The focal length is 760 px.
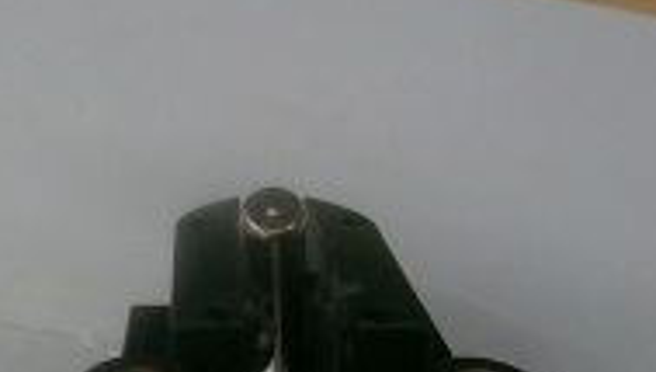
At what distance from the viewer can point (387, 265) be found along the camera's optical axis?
8.9cm

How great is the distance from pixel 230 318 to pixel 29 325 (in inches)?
3.24

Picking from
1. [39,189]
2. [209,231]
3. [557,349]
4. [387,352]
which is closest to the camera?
[387,352]

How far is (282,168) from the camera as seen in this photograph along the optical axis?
0.553 feet

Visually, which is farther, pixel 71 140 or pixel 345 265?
pixel 71 140

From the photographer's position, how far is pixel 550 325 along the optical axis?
14.5cm

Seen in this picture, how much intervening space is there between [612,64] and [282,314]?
12.5cm

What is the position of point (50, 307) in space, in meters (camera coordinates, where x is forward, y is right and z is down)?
(0.145, -0.056, 0.025)

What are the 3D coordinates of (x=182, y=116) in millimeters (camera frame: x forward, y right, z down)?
(179, -35, -17)

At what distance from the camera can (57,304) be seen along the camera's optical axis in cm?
14.6

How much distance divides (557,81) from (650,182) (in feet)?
0.106

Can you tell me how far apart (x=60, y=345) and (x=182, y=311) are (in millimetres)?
73

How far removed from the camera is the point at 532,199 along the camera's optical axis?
0.164 m

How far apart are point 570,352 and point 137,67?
119mm

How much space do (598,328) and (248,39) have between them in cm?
10.6

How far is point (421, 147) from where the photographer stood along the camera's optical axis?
6.79 inches

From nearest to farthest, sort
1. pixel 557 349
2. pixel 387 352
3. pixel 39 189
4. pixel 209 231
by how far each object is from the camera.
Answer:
pixel 387 352 → pixel 209 231 → pixel 557 349 → pixel 39 189

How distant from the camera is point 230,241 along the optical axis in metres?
0.095

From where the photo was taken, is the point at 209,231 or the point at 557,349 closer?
the point at 209,231

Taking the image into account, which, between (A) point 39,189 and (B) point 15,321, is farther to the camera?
(A) point 39,189

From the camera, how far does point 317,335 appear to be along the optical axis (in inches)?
3.33

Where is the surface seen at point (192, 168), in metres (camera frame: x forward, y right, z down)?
(0.169, -0.031, -0.004)

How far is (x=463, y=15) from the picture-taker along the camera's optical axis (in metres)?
0.200
